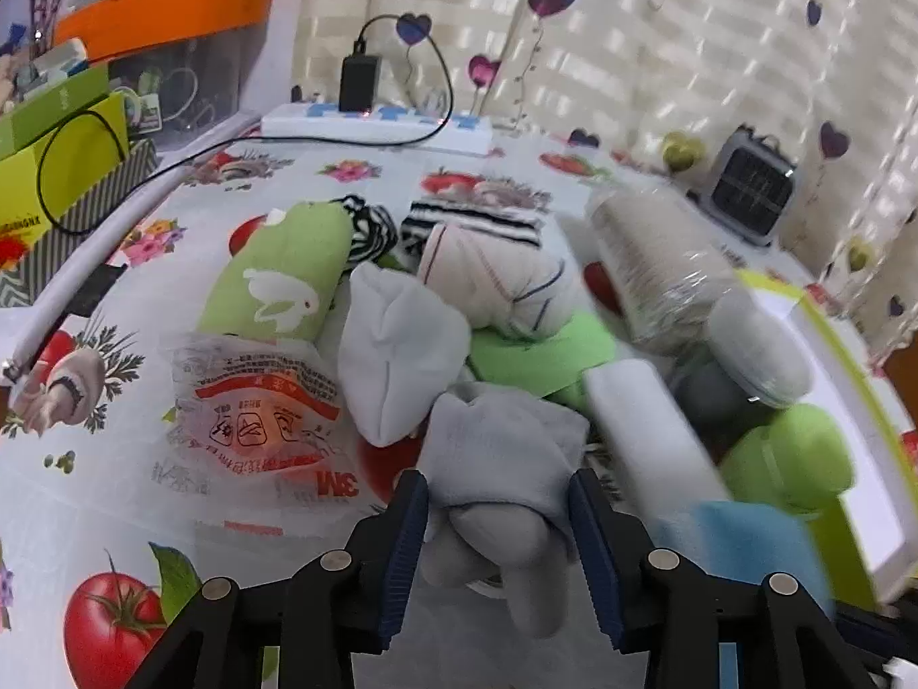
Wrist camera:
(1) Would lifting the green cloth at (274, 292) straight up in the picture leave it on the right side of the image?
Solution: no
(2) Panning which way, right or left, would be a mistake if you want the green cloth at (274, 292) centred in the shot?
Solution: right
